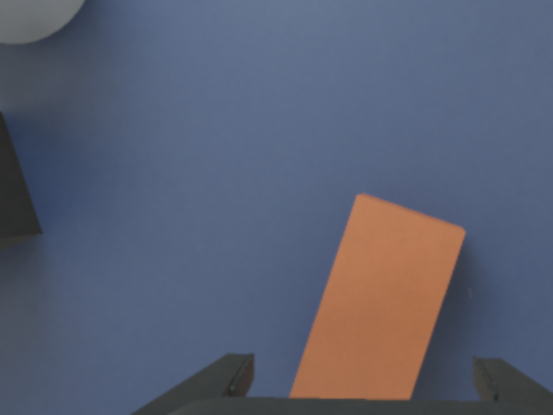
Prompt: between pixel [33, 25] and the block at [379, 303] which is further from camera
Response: Pixel [33, 25].

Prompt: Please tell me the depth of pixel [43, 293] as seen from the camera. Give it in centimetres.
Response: Roughly 21.3 centimetres.

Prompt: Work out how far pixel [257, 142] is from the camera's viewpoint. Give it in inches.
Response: Roughly 7.4 inches.

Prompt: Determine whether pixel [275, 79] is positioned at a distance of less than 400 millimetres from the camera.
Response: Yes.

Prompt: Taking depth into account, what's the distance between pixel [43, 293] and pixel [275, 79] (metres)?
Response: Roughly 0.113 metres.

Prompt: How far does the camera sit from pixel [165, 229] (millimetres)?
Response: Roughly 199 millimetres.

